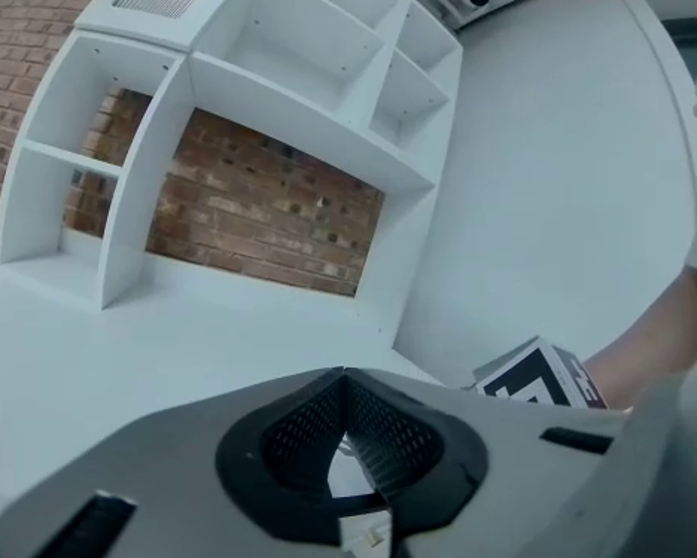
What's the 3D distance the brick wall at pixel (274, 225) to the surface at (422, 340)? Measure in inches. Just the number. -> 30.2
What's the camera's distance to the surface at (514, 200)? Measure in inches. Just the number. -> 27.9
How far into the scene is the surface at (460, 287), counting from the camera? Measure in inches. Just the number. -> 33.8
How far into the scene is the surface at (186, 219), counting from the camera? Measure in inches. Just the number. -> 22.9
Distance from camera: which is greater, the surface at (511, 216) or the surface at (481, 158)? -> surface at (481, 158)
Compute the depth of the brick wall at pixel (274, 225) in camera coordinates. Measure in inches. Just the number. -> 28.5
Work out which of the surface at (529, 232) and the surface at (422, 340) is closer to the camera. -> surface at (529, 232)
